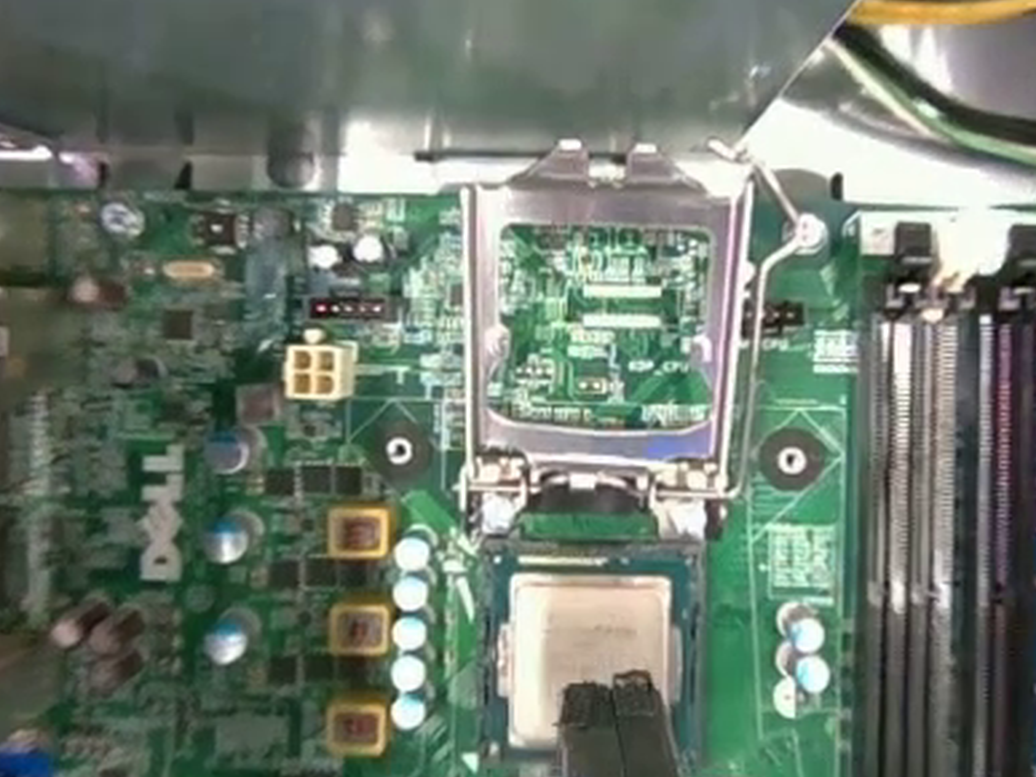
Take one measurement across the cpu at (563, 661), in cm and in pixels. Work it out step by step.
Real size ≈ 3.2 cm
Edge pixels: (504, 661), (673, 661)
Size in the image = 673 − 504 = 169 px
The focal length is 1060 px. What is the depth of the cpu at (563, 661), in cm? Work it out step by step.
Depth = focal length × real size / size in the image = 1060 × 3.2 / 169 = 20.1 cm
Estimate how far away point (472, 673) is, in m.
0.203
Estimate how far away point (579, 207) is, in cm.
19.4
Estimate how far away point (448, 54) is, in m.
0.132
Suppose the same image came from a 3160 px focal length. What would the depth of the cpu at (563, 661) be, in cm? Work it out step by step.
Depth = focal length × real size / size in the image = 3160 × 3.2 / 169 = 59.8 cm
